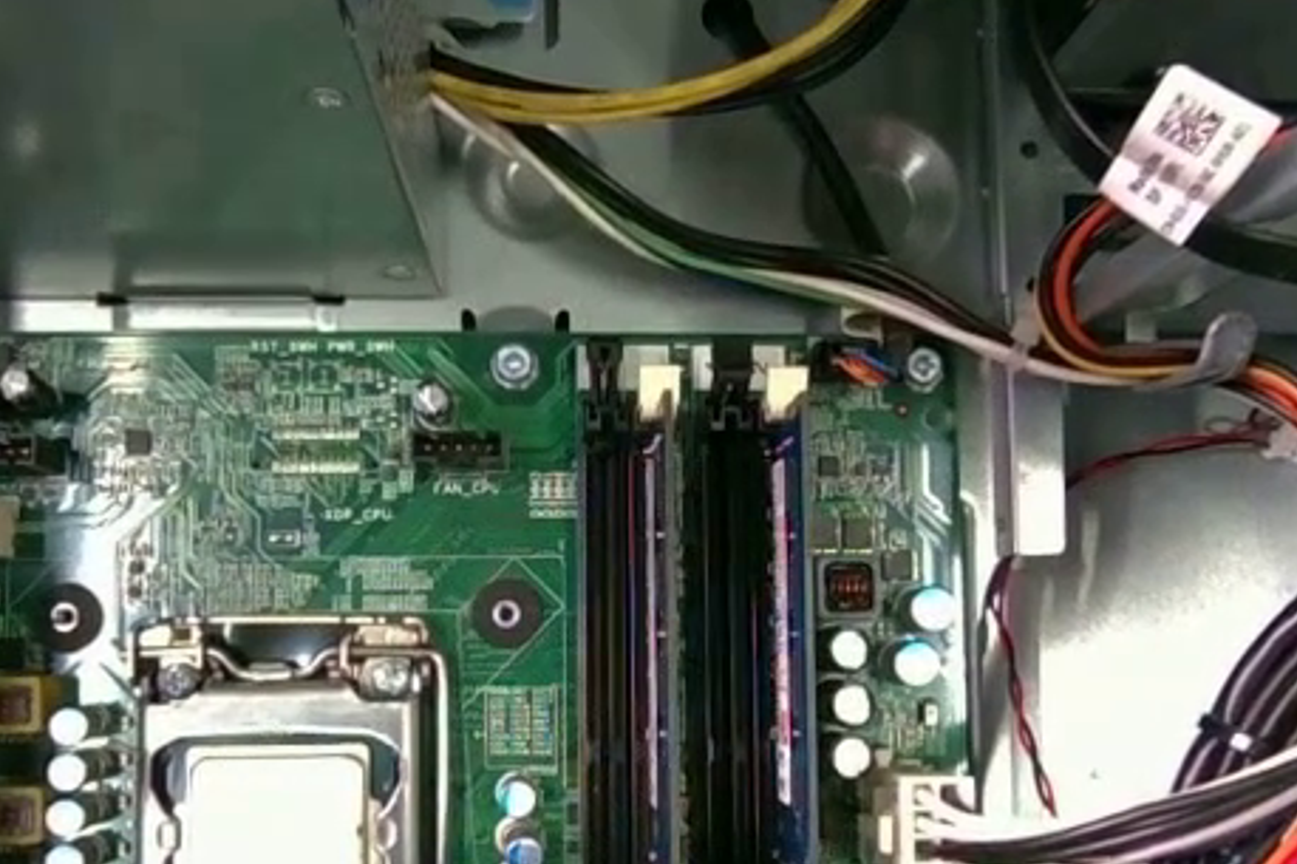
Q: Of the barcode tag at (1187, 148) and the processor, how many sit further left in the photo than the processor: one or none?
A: none
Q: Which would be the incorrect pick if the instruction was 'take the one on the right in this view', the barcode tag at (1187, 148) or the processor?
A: the processor
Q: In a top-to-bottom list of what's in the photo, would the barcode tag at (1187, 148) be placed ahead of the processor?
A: yes
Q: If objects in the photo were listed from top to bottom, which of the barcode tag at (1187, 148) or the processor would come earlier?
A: the barcode tag
